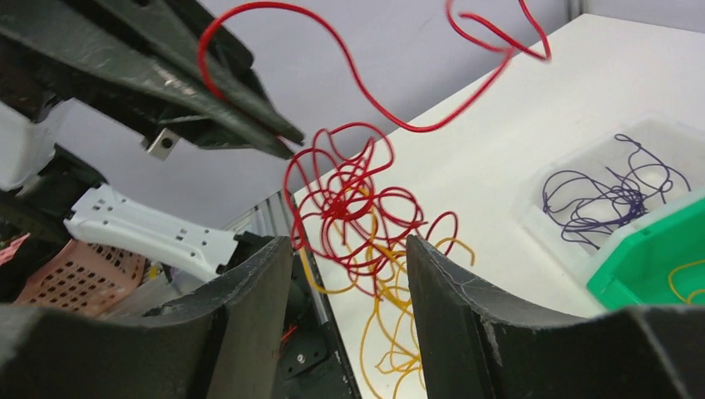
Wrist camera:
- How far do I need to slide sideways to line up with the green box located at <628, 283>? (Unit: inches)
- 10.8 in right
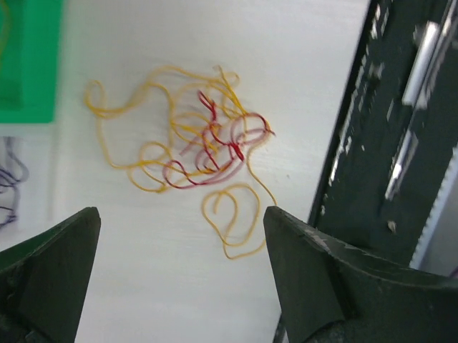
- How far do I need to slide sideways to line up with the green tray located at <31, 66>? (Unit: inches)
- 4.8 in left
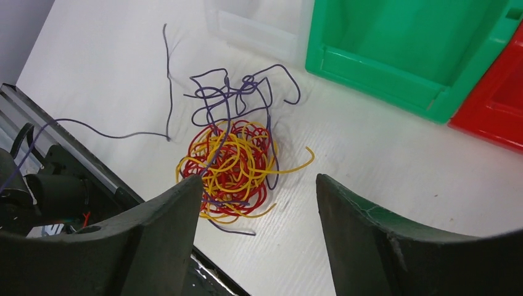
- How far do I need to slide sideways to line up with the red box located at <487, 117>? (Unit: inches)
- 5.9 in right
